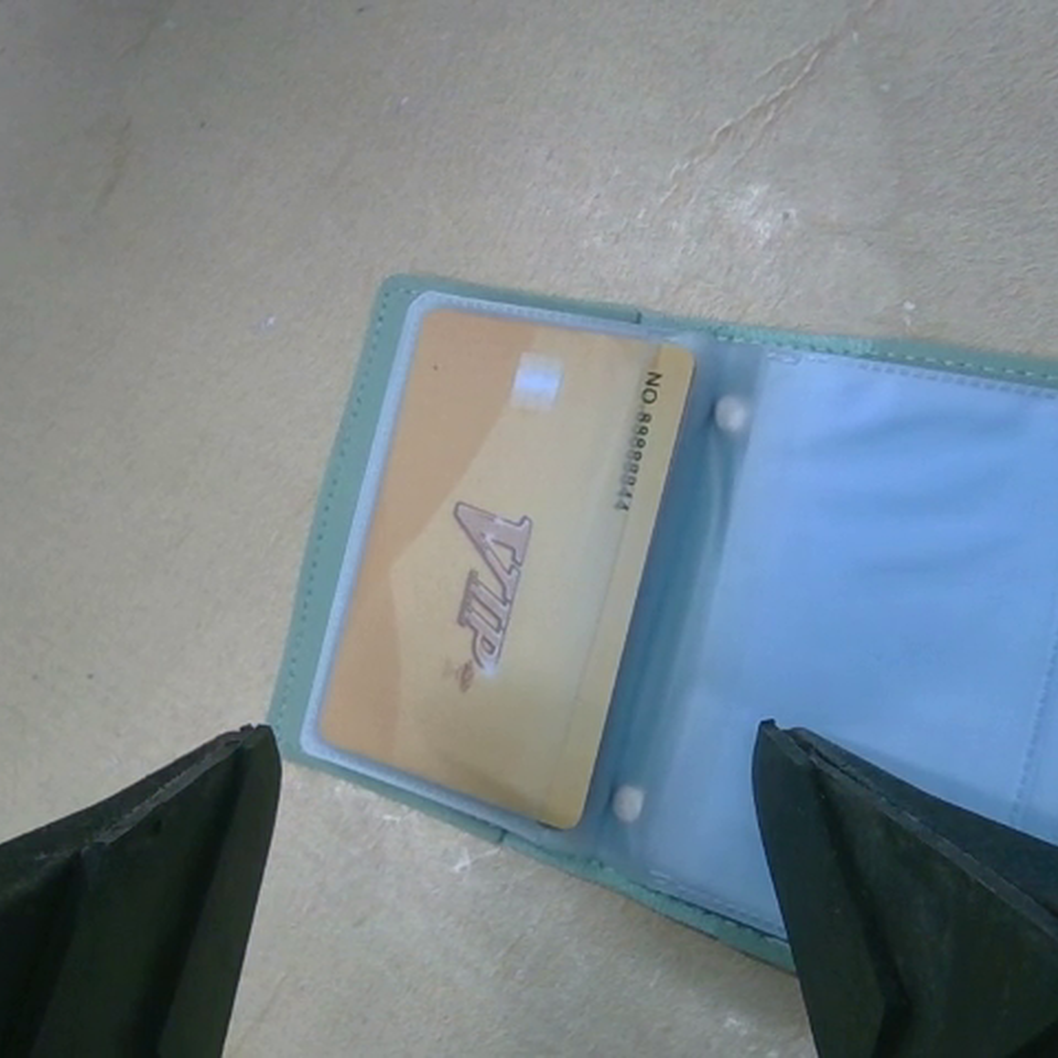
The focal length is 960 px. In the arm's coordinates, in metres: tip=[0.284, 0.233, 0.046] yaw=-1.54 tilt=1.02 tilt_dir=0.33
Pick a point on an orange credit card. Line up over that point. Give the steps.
Orange credit card: pixel (468, 688)
Spot straight below the gripper: (566, 773)
Offset right in the picture ≈ -0.018 m
Offset up in the picture ≈ 0.015 m
Picture right, in the arm's axes = (cos(yaw), sin(yaw)) = (cos(-1.54), sin(-1.54)) = (0.031, -1.000)
Picture up, in the arm's axes = (-sin(yaw), cos(yaw)) = (1.000, 0.031)
Move = offset right * picture right + offset up * picture up = -0.018 * (0.031, -1.000) + 0.015 * (1.000, 0.031) = (0.014, 0.018) m
New position = tip + move = (0.284, 0.233) + (0.014, 0.018) = (0.298, 0.251) m
Length of the move = sqrt(0.014^2 + 0.018^2) = 0.023 m
Lined up already (within 0.02 m)? 0.023 >= 0.02, so no
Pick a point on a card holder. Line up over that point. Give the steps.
Card holder: pixel (948, 552)
Spot straight below the gripper: (566, 773)
Offset right in the picture ≈ 0.064 m
Offset up in the picture ≈ 0.033 m
Picture right, in the arm's axes = (cos(yaw), sin(yaw)) = (cos(-1.54), sin(-1.54)) = (0.031, -1.000)
Picture up, in the arm's axes = (-sin(yaw), cos(yaw)) = (1.000, 0.031)
Move = offset right * picture right + offset up * picture up = 0.064 * (0.031, -1.000) + 0.033 * (1.000, 0.031) = (0.035, -0.063) m
New position = tip + move = (0.284, 0.233) + (0.035, -0.063) = (0.319, 0.170) m
Length of the move = sqrt(0.035^2 + (-0.063)^2) = 0.072 m
Lined up already (within 0.02 m)? 0.072 >= 0.02, so no
